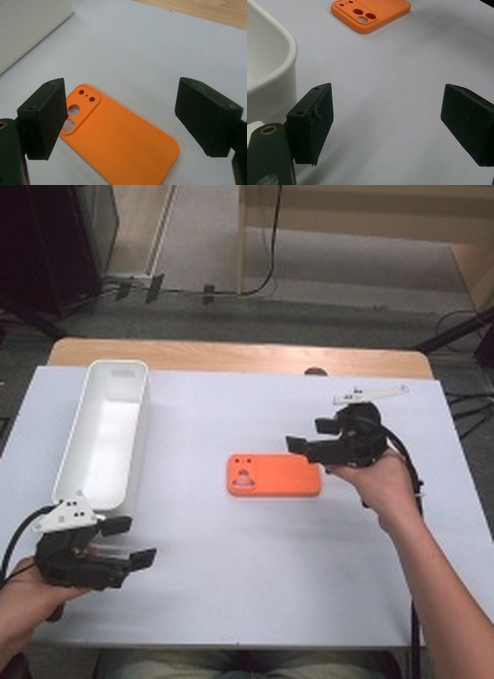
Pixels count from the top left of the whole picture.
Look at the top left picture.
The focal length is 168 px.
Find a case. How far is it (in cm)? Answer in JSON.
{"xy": [116, 135], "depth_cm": 18.4}
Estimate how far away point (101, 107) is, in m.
0.206
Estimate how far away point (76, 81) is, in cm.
25.0
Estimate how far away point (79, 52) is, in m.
0.284
